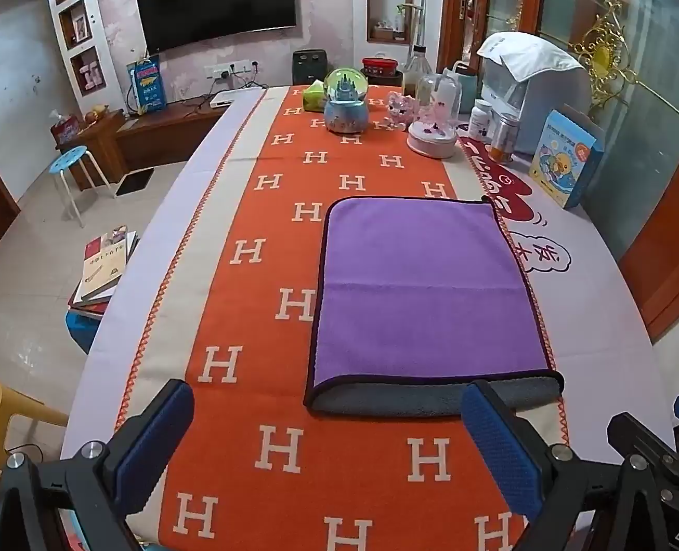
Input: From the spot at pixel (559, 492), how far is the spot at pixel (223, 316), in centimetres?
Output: Straight-line distance, the spot at pixel (559, 492) to the spot at pixel (223, 316): 38.4 cm.
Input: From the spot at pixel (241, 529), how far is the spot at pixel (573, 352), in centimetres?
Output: Straight-line distance, the spot at pixel (241, 529) to the spot at pixel (573, 352): 45.3 cm.
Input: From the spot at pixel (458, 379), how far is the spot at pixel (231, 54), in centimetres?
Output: Straight-line distance, the spot at pixel (458, 379) to the spot at pixel (231, 54): 242.3 cm.
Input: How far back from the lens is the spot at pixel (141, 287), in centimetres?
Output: Measured from the camera, the spot at pixel (141, 287) is 40.6 cm away.
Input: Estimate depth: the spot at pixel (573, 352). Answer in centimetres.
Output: The spot at pixel (573, 352) is at a depth of 34.3 cm.
